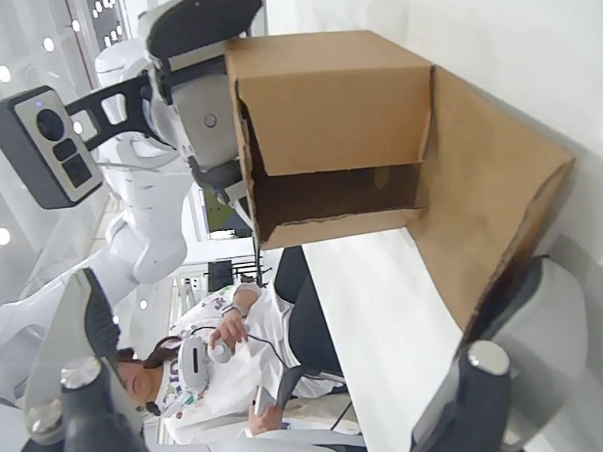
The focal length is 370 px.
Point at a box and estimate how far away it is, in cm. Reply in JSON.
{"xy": [357, 137], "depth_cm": 14.3}
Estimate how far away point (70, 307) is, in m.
0.094
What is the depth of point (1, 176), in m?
4.290
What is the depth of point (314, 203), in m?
0.165
